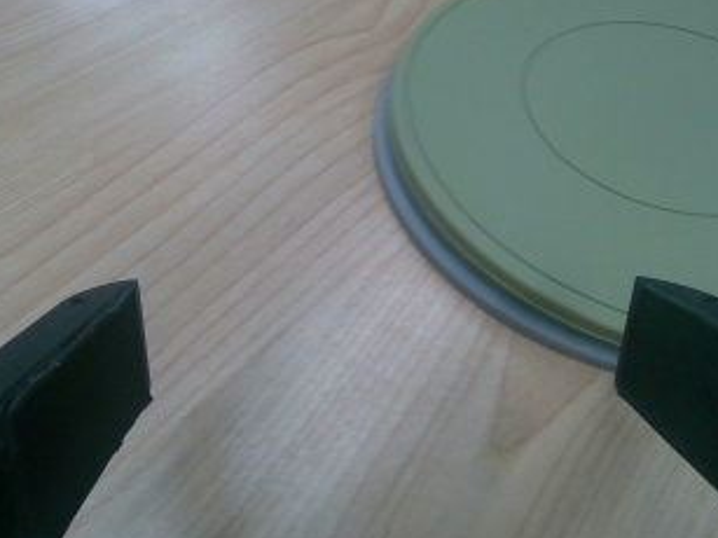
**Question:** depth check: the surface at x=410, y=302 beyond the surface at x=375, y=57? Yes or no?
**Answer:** no

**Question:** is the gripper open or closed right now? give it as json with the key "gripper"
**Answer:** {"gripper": "open"}

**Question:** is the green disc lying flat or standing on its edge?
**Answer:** it's lying flat on the wooden surface.

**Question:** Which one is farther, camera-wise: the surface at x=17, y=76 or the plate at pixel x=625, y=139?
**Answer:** the surface at x=17, y=76

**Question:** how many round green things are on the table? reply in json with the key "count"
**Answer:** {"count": 1}

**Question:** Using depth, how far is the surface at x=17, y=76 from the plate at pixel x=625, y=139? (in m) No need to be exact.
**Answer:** 0.21 m

